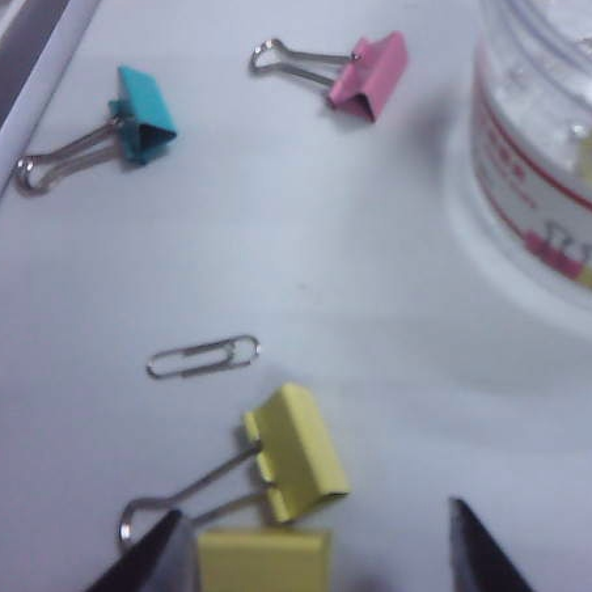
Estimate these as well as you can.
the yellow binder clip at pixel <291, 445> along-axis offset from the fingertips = 3 cm
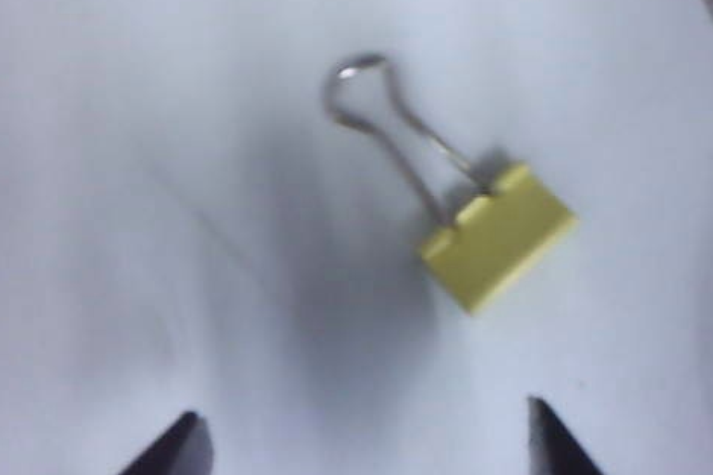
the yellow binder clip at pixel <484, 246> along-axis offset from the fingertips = 3 cm
